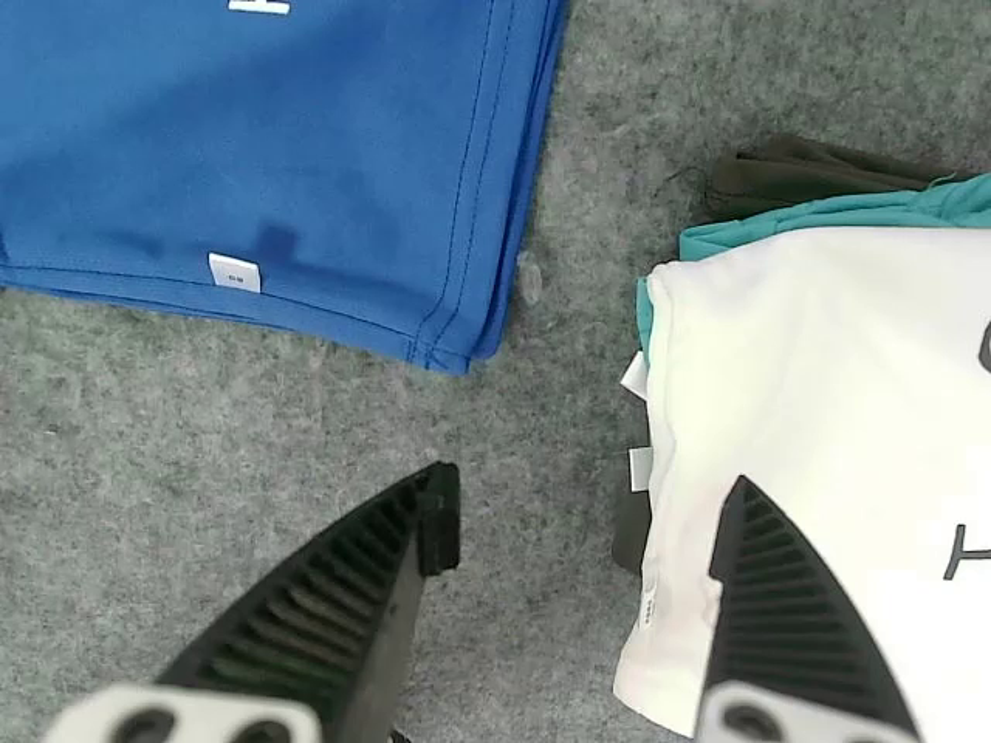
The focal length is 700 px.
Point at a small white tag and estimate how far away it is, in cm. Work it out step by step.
Pixel: (239, 274)
Endpoints: (211, 268), (258, 278)
Span in the image = sqrt((258 - 211)^2 + (278 - 268)^2) = 48 px
Physical span: about 1.5 cm
Depth = focal length * physical span / span in the image = 700 * 1.5 / 48 = 21.9 cm
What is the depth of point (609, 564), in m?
0.268
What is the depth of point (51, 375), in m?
0.237
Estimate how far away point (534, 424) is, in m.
0.251
